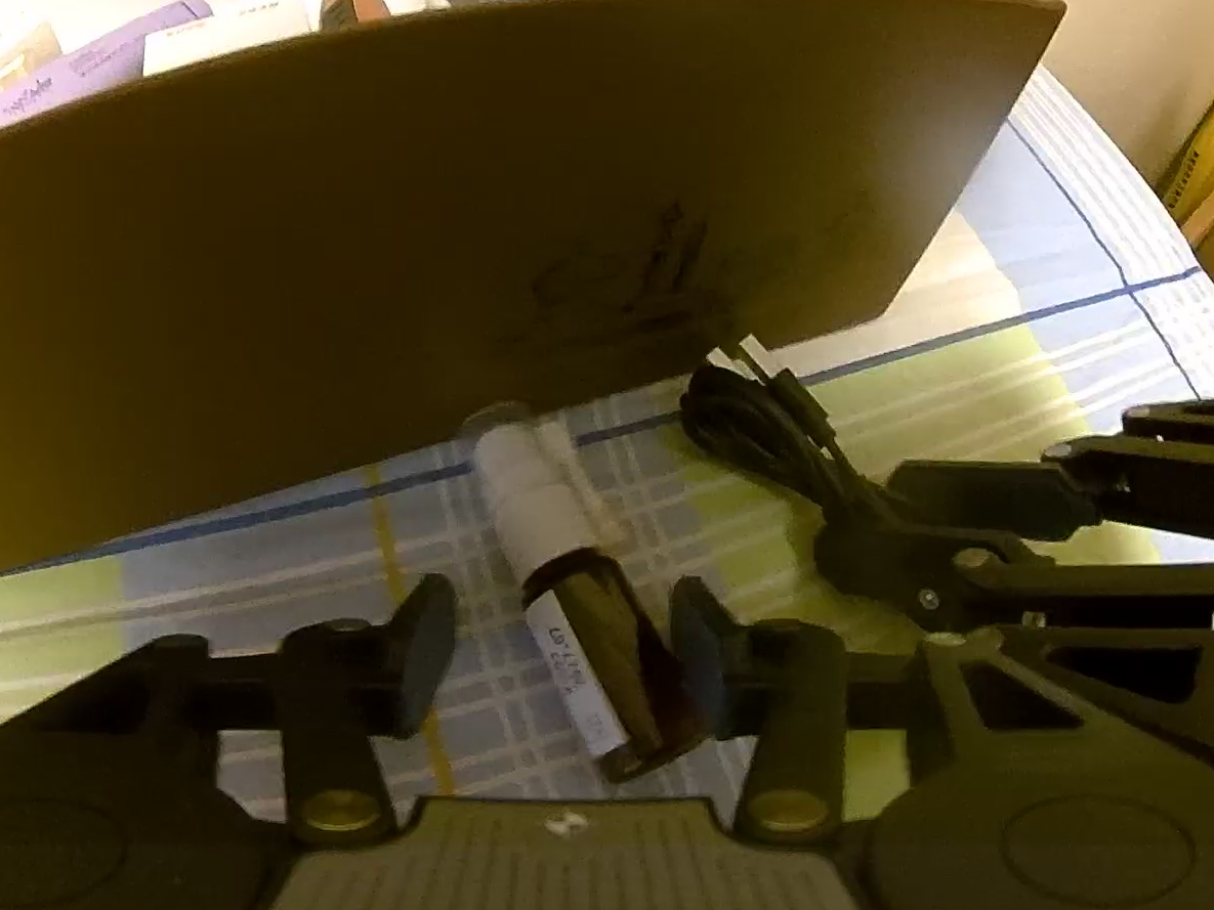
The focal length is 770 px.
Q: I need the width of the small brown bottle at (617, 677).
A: About 2.1cm.
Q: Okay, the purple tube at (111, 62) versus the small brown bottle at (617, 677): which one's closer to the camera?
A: The small brown bottle.
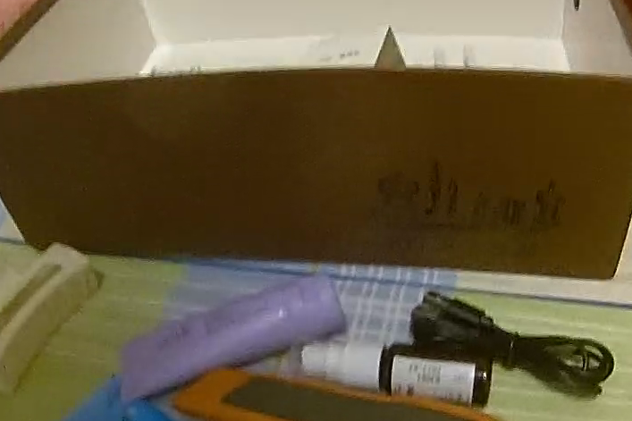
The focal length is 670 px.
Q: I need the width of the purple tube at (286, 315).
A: About 2.9cm.
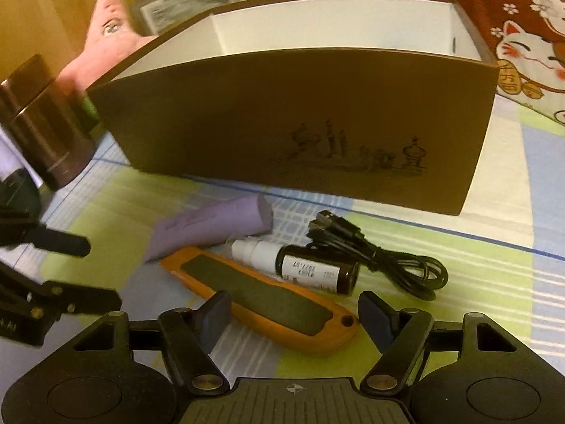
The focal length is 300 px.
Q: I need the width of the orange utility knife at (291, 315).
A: About 3.2cm.
